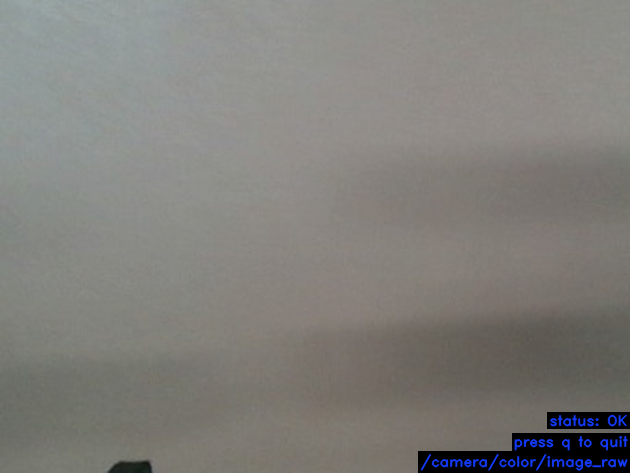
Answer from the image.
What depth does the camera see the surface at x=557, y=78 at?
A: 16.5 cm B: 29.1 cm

B

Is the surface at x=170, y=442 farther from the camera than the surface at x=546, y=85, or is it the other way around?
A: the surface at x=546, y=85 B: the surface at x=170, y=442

B

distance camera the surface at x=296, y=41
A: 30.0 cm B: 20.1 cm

A

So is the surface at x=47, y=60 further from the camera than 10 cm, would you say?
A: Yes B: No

A

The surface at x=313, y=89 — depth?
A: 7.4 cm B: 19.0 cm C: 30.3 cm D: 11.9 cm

C

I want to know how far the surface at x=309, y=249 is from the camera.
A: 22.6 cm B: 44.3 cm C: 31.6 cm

C

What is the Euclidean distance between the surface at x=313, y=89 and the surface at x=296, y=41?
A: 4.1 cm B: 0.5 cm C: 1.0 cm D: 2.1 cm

D

